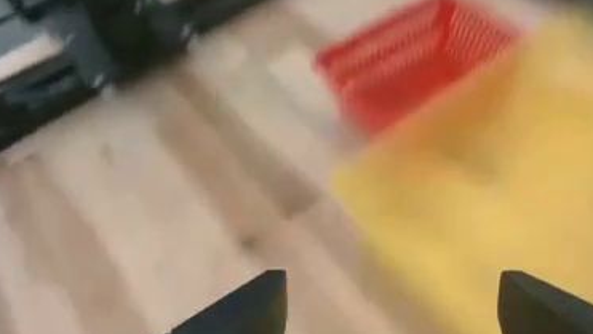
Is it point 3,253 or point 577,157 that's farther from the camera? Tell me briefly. point 3,253
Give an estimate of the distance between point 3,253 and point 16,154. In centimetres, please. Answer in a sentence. That's roughly 12.9 centimeters.
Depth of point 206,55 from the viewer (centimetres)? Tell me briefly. Maybe 60.0 centimeters.
